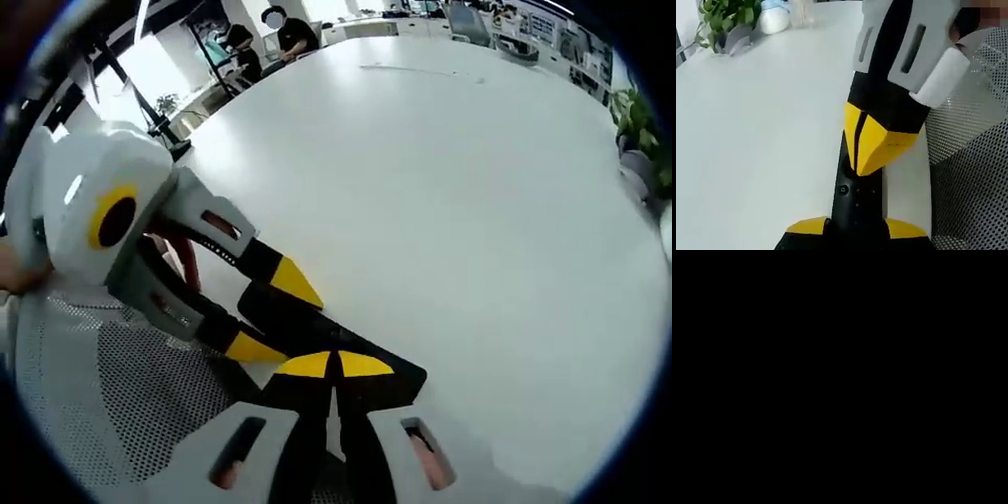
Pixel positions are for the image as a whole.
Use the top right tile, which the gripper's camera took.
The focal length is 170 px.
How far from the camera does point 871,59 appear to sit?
104 mm

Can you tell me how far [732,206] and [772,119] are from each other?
10.7 centimetres

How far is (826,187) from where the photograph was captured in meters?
0.14

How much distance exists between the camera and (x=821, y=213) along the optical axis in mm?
122

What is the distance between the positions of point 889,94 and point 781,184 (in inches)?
4.62

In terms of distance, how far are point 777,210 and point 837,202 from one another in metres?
0.06

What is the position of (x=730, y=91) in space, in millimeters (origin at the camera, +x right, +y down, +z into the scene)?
(-187, -56, 241)

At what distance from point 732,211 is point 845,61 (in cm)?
25.8

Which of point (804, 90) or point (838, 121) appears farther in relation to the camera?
point (804, 90)

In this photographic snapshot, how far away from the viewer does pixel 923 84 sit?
6.7 centimetres

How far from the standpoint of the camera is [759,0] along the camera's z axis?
0.43 meters

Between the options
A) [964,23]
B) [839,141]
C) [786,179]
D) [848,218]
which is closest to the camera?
[964,23]

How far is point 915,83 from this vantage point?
0.07 metres

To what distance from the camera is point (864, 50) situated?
0.11 metres

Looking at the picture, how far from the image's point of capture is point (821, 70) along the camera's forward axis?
0.25m

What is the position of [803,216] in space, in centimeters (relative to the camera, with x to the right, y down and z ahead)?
(-3.2, 7.2, 12.2)

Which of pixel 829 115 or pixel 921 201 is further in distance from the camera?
pixel 829 115
